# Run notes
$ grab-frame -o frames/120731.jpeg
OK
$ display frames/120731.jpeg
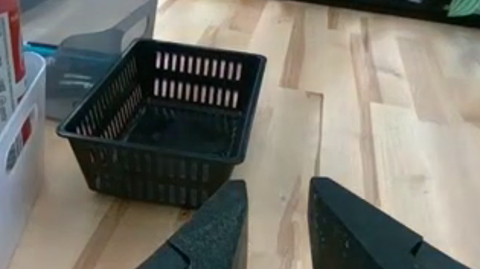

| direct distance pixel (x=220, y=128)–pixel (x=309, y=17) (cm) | 31.7 |
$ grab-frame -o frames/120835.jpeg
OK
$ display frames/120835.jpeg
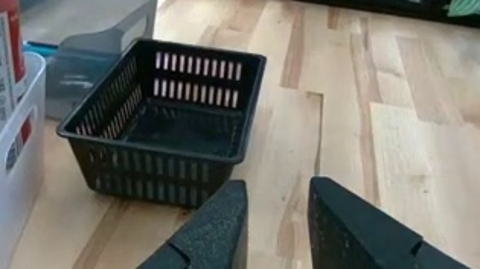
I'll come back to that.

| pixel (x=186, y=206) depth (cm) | 31.5 |
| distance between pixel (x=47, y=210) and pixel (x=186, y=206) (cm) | 8.8 |
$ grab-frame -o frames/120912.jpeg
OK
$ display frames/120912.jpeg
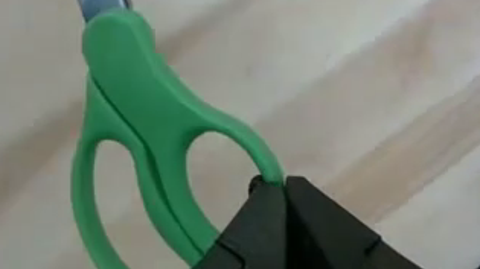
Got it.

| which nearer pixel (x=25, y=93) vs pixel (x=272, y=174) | pixel (x=272, y=174) |
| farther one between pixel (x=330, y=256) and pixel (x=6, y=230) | pixel (x=6, y=230) |
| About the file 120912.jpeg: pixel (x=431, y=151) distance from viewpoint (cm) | 23.3 |
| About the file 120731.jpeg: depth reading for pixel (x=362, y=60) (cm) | 55.8 |
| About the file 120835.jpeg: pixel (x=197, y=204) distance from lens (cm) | 31.1 |
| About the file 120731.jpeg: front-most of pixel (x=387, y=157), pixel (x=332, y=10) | pixel (x=387, y=157) |
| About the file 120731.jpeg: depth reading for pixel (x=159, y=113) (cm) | 41.4 |
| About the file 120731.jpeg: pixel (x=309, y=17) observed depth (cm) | 65.9 |
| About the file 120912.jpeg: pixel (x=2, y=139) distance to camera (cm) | 17.6 |
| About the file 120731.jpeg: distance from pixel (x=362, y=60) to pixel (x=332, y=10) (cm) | 16.9 |
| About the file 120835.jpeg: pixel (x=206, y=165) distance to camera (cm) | 28.2 |
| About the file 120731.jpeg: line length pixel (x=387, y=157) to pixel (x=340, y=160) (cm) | 4.1 |
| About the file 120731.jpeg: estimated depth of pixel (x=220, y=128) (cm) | 40.4 |
